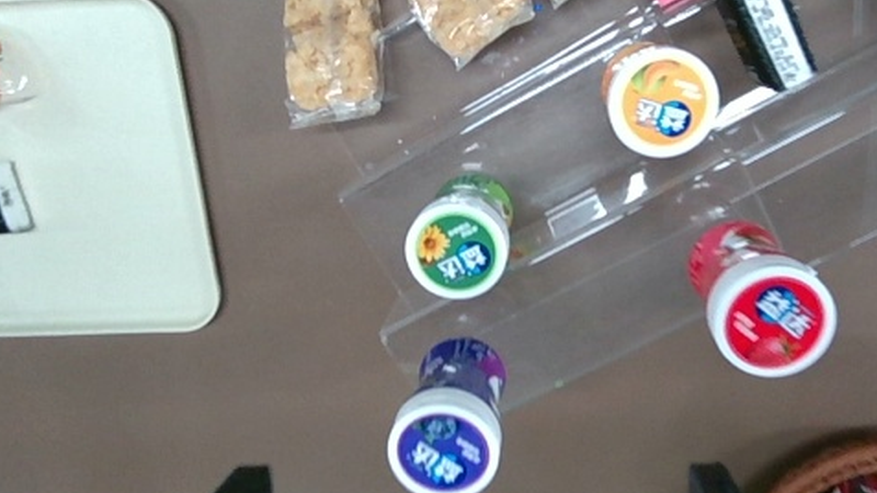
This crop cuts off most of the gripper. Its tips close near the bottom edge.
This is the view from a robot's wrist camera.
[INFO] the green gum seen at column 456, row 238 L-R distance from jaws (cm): left by 3.2
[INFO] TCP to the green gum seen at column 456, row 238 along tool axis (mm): 227
